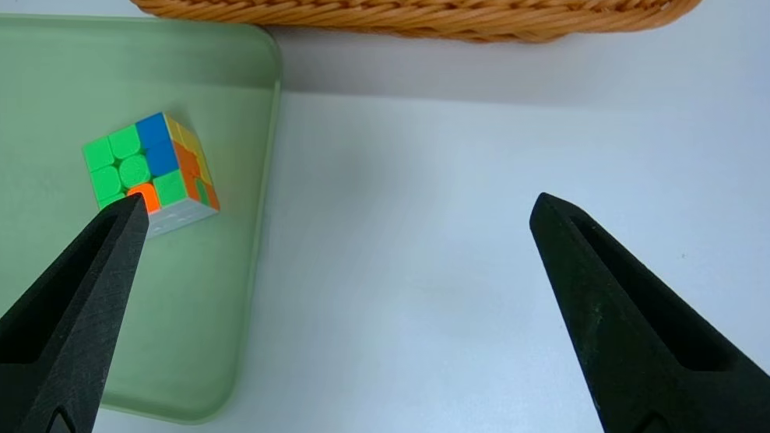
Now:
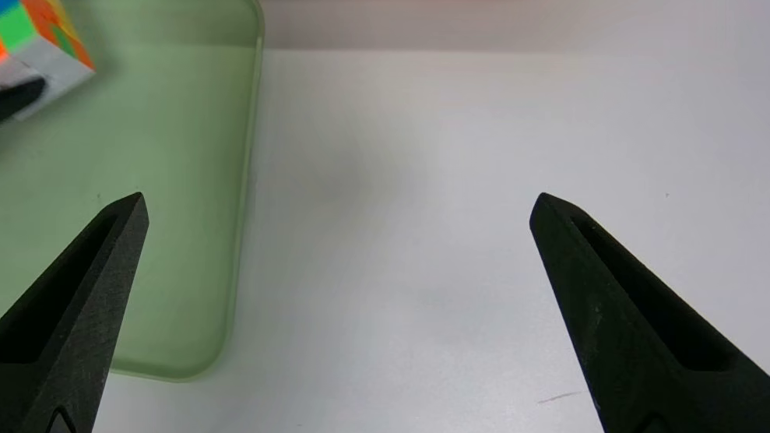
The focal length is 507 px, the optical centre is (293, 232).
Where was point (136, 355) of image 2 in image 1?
[148, 394]
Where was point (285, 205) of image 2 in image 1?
[299, 249]
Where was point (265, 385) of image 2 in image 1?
[275, 429]
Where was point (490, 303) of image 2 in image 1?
[502, 356]
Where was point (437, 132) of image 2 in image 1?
[454, 182]
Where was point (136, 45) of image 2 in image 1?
[155, 83]
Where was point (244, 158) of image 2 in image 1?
[260, 201]
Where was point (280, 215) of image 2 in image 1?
[294, 259]
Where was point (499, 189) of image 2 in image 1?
[514, 243]
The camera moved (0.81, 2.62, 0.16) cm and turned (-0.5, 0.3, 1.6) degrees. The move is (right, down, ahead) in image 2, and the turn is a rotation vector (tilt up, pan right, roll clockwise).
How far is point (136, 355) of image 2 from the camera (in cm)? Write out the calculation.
In image 1: (148, 394)
Lens distortion: small
Corrected for the turn = (148, 394) rotated by (0.5, -0.3, -1.6) degrees = (150, 393)
Shift in y = 393 - 355 = 38 px
Pixels from centre = 393 - 232 = 161 px
Depth = (focal length * move down - pixels from centre * move ahead) / shift = (507 * 2.62 - 161 * 0.16) / 38 = (1328.34 - 25.76) / 38 = 1302.58 / 38 = 34.3 cm
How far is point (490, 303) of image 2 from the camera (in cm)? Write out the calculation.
In image 1: (502, 356)
Lens distortion: small
Corrected for the turn = (502, 356) rotated by (0.5, -0.3, -1.6) degrees = (502, 345)
Shift in y = 345 - 303 = 42 px
Pixels from centre = 345 - 232 = 113 px
Depth = (focal length * move down - pixels from centre * move ahead) / shift = (507 * 2.62 - 113 * 0.16) / 42 = (1328.34 - 18.08) / 42 = 1310.26 / 42 = 31.2 cm
